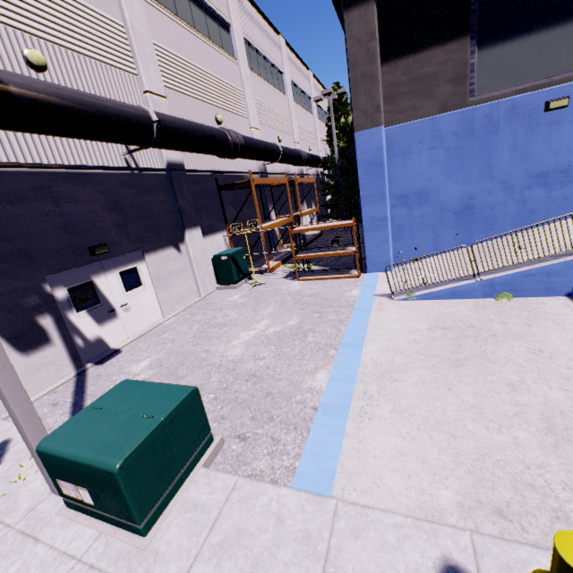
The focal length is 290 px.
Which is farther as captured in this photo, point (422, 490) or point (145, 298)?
point (145, 298)

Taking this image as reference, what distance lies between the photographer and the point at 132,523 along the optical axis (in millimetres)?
3070

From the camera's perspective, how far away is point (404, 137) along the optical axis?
980cm

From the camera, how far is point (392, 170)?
10250 mm

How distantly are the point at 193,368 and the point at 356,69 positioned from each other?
10243 millimetres

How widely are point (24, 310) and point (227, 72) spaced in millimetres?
14730

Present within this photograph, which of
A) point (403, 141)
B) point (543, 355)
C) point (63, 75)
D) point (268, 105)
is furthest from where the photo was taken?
point (268, 105)

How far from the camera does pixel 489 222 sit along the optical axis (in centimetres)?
977

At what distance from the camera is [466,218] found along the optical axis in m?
9.96

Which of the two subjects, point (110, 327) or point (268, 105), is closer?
point (110, 327)

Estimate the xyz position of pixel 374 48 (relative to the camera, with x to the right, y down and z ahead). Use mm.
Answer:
(2732, -7363, 8875)

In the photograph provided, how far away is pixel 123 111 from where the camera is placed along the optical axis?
7328 mm

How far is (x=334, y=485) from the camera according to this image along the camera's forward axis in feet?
11.2

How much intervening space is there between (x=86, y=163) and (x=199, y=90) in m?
7.26

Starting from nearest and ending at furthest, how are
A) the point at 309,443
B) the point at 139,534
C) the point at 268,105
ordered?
1. the point at 139,534
2. the point at 309,443
3. the point at 268,105

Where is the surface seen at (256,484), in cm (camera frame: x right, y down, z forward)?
(-36, 241, 348)

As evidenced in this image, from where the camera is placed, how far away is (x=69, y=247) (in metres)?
7.45

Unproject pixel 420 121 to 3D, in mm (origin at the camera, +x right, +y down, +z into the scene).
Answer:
(4435, -5473, 9492)

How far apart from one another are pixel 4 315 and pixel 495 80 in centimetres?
1436

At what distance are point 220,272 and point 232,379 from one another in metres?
7.32

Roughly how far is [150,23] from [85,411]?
516 inches

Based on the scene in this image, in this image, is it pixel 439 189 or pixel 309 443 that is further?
pixel 439 189

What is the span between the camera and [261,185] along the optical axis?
17766mm
